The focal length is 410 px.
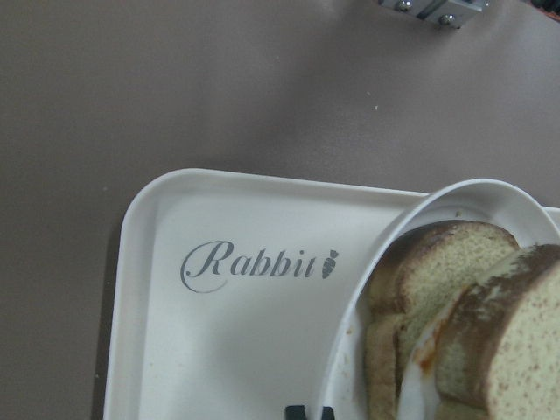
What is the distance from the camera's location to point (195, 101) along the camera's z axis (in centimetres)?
22.0

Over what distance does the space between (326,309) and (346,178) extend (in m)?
0.077

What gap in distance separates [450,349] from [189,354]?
12.6cm

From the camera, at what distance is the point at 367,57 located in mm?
255

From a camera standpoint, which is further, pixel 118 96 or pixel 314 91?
pixel 314 91

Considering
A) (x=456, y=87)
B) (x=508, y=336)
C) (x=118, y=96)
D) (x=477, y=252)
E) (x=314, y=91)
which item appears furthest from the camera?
(x=456, y=87)

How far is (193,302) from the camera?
8.27 inches

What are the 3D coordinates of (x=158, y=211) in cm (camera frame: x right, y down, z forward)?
(-6.1, -0.1, 20.6)

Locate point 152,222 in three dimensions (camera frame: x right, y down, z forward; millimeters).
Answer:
(-64, 5, 204)

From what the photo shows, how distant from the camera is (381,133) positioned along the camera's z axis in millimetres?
254

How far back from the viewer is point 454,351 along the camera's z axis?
0.472 feet

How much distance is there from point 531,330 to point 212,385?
0.148 meters

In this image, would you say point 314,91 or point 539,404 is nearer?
point 539,404

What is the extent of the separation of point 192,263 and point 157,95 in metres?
0.090

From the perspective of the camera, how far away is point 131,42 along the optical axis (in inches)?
8.36

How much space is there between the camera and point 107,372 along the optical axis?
7.70 inches

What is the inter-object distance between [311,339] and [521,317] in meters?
0.117

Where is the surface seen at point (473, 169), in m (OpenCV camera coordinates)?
(0.130, -0.029, 0.273)

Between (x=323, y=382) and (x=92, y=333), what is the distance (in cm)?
11.4

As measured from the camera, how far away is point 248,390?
21.5 centimetres

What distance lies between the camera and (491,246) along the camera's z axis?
0.618ft

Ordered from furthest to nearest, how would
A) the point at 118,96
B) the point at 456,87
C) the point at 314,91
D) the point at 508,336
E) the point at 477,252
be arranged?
the point at 456,87 > the point at 314,91 > the point at 118,96 > the point at 477,252 > the point at 508,336

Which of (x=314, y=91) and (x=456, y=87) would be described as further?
(x=456, y=87)
